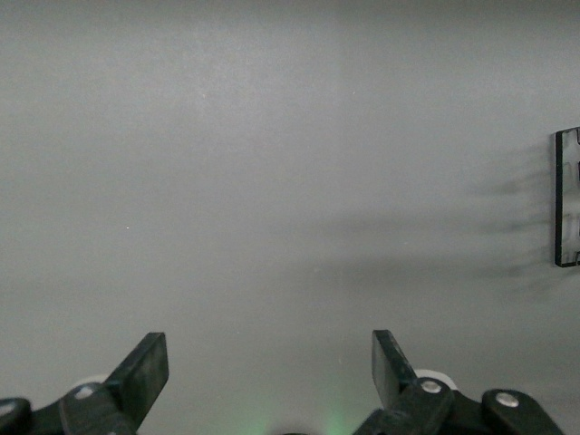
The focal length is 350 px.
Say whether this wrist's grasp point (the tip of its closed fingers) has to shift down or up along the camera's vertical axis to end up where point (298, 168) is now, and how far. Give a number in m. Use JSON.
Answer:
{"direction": "up", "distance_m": 0.147}

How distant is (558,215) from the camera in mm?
569

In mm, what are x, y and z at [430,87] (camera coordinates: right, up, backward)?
(208, 202, -527)

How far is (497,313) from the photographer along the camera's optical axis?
2.010 feet

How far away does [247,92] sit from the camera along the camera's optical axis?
1.750 ft

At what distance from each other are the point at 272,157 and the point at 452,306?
0.404 metres

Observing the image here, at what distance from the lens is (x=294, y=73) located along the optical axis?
0.526 m

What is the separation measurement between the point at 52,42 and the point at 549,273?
0.877 metres

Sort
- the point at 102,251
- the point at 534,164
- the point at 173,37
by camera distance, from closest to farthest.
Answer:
the point at 173,37 < the point at 534,164 < the point at 102,251

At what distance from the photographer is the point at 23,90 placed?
1.764 feet

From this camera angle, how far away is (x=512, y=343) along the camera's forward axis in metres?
0.626

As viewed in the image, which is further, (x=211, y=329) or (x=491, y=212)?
(x=211, y=329)

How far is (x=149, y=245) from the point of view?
23.42 inches

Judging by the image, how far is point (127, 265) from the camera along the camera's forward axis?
1.983 feet

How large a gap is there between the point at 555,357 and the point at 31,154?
96.7 cm

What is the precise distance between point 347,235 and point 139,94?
1.299 feet

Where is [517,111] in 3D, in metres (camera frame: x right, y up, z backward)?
(0.345, 0.168, -0.533)

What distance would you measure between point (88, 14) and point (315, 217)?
1.493 feet

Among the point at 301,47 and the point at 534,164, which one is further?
the point at 534,164

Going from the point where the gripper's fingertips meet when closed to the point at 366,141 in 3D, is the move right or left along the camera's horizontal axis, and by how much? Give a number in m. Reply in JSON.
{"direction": "right", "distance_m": 0.125}

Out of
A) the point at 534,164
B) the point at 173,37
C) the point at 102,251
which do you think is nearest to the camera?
the point at 173,37

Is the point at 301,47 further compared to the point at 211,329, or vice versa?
the point at 211,329

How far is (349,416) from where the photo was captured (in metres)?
0.668

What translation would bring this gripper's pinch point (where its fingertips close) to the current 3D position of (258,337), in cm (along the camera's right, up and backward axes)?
(-5.1, -14.7, -46.9)

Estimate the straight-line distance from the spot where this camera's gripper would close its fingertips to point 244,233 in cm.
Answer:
43.0

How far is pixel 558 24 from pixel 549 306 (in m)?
0.450

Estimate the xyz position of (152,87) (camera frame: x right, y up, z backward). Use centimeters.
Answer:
(-21.4, 20.5, -53.4)
